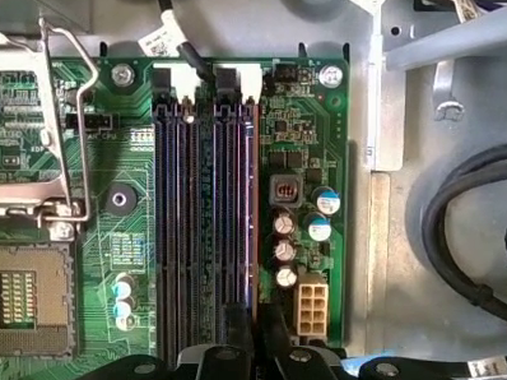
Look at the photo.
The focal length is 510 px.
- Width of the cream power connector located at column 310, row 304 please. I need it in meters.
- 0.012 meters
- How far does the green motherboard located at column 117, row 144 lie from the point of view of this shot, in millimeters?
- 176 millimeters
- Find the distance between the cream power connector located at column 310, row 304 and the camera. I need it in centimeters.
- 17.0 centimeters
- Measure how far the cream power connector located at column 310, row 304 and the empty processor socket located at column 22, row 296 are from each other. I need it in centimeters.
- 10.2 centimeters
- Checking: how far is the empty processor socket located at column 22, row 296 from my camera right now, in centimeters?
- 18.0 centimeters
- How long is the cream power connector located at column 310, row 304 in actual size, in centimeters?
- 2.1 centimeters
